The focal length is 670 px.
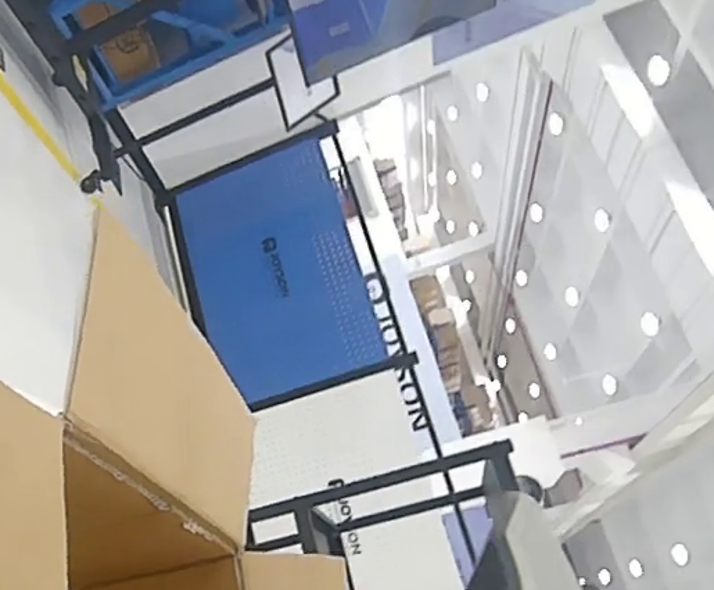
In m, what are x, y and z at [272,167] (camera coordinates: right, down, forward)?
(-0.493, -0.729, 4.137)

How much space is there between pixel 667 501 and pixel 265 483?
387.2cm

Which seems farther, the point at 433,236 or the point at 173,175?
the point at 433,236

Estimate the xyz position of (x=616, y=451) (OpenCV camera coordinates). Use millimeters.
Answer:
(1991, 1215, 5590)

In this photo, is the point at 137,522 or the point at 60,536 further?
the point at 137,522

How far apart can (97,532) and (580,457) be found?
558.2 cm

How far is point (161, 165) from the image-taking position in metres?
3.940

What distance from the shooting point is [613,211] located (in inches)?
222.85

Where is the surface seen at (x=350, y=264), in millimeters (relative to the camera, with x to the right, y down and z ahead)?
(-42, -157, 3805)

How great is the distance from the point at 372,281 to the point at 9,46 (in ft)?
6.637

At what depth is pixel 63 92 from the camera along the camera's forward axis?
3.076 meters

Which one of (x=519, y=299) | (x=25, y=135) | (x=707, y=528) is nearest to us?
(x=25, y=135)

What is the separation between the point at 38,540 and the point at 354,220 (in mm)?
3758

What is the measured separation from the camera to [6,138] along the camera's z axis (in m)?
2.301

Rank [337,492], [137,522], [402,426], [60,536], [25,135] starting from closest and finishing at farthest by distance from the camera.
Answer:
[60,536], [137,522], [337,492], [25,135], [402,426]

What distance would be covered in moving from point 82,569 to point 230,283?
345.8 centimetres

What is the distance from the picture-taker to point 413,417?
11.287 ft

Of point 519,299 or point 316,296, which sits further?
point 519,299

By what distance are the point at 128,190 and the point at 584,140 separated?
356.2cm

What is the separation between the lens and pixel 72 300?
2358mm

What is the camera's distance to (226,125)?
385.5 cm

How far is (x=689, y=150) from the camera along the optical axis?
5178mm

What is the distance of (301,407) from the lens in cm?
353.3
